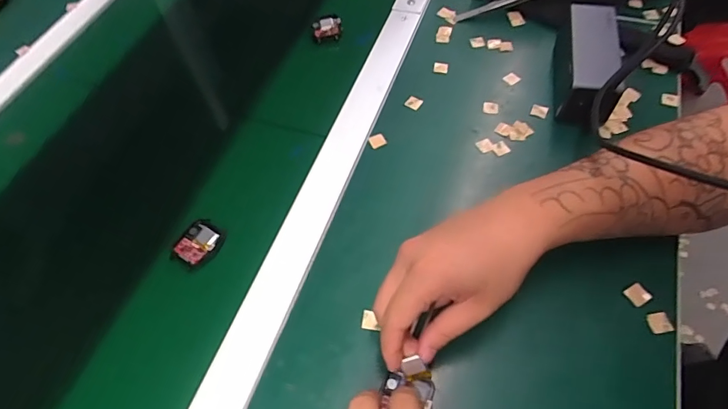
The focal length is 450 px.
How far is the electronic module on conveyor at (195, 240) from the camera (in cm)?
41.9
